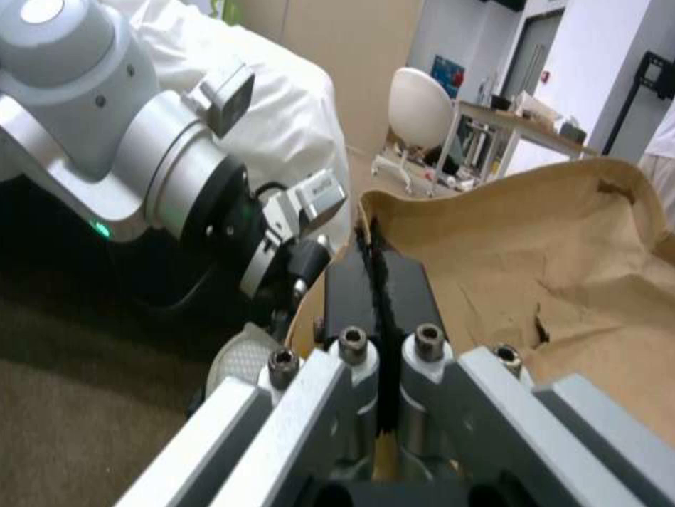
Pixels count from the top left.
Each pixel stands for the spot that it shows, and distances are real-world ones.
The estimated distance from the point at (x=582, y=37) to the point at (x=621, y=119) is 3.1 ft.
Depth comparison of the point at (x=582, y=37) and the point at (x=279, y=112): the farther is the point at (x=582, y=37).
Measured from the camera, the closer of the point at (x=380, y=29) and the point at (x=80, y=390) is the point at (x=80, y=390).
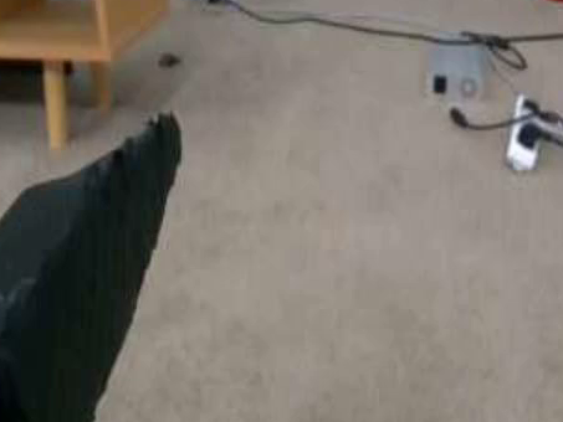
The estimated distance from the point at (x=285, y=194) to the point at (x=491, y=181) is 1.2 ft.
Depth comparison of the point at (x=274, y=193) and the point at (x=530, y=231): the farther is the point at (x=274, y=193).
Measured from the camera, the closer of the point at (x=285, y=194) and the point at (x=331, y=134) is the point at (x=285, y=194).
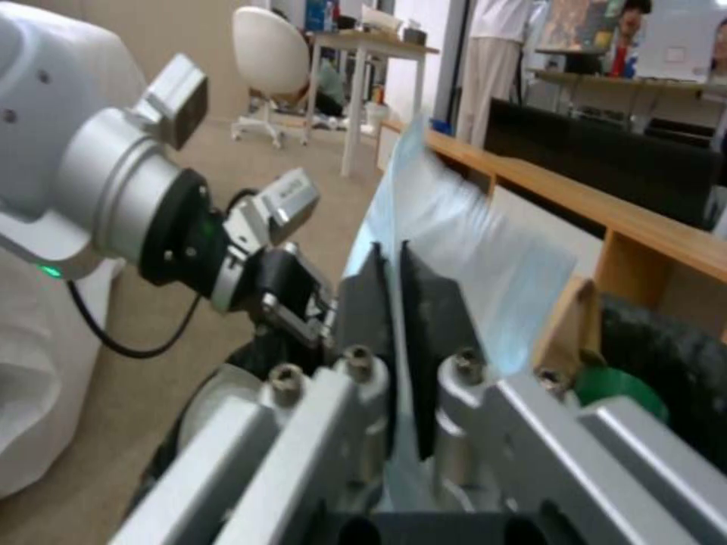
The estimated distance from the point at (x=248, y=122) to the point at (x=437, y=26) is 6.7 ft.
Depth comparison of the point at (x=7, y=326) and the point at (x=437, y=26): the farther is the point at (x=437, y=26).
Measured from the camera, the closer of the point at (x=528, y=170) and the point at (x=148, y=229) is the point at (x=148, y=229).
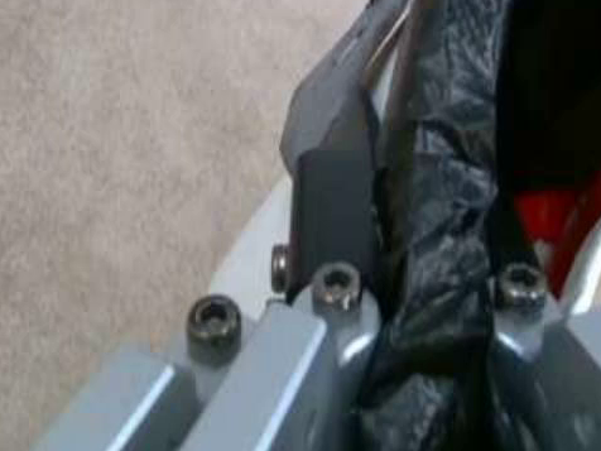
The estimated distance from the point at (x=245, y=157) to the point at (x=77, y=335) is 0.9 ft.
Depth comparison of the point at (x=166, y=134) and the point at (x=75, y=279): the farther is the point at (x=166, y=134).
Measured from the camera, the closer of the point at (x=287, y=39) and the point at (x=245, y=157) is the point at (x=245, y=157).
